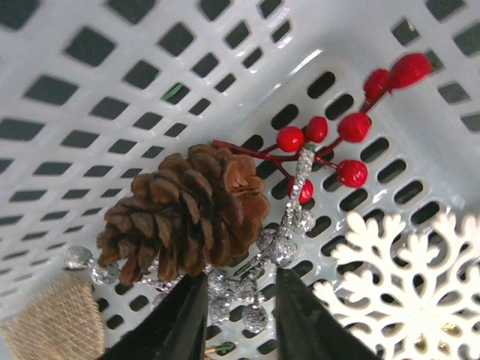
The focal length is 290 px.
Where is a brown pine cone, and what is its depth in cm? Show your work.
Pixel: (193, 213)
Endpoints: (97, 240), (262, 189)
Size in the image = √((262 - 97)² + (240 - 189)²) = 173 px
Real size ≈ 4.8 cm
Distance from the camera = focal length · real size / size in the image = 290 · 4.8 / 173 = 8.0 cm
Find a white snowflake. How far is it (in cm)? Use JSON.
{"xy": [406, 316], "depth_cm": 10.4}
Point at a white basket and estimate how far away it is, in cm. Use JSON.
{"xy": [72, 159], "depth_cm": 7.0}
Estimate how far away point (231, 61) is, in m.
0.077
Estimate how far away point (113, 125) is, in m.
0.069
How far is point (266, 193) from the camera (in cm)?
10.6
